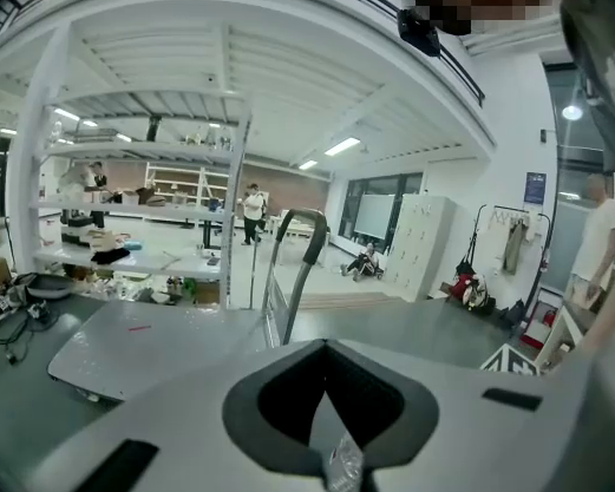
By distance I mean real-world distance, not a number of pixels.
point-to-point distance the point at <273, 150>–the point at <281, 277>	3.97 m.
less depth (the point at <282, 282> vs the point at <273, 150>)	The point at <282, 282>.
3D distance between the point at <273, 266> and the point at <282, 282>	1.80 m.
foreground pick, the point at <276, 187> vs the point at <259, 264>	The point at <259, 264>.
